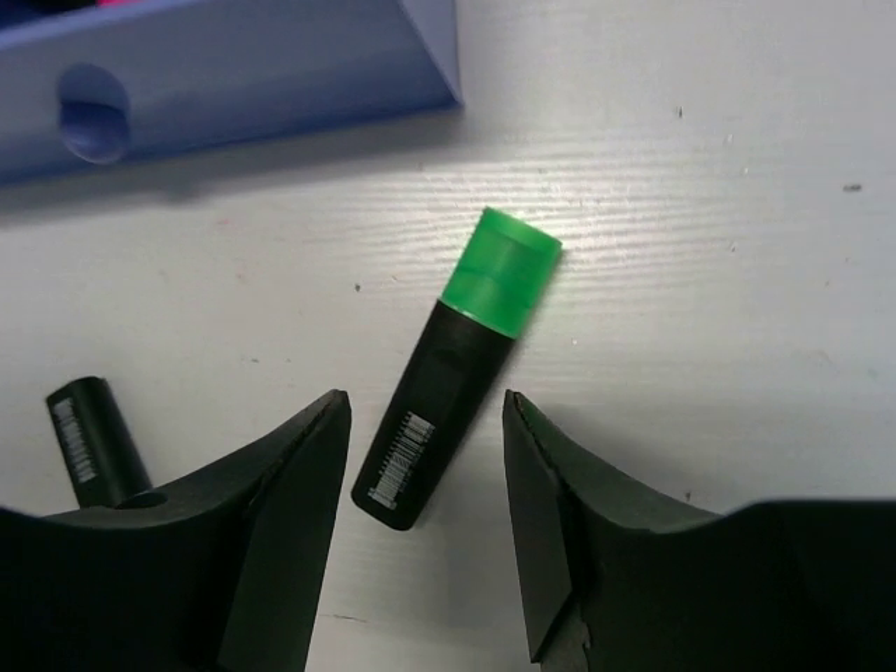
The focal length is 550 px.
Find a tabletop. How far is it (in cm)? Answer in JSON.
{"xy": [728, 366], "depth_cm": 16.0}
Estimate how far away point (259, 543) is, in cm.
8.2
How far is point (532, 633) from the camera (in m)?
0.106
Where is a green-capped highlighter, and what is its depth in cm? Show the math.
Position in the image: (455, 367)
Endpoints: (376, 519), (528, 224)
Apparent span = sqrt((528 - 376)^2 + (519 - 224)^2) = 332 px
Real span ≈ 10.4 cm
Depth = focal length * real span / apparent span = 550 * 10.4 / 332 = 17.2 cm
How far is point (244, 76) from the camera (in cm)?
15.0
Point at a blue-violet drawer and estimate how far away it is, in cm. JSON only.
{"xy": [279, 63], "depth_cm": 14.5}
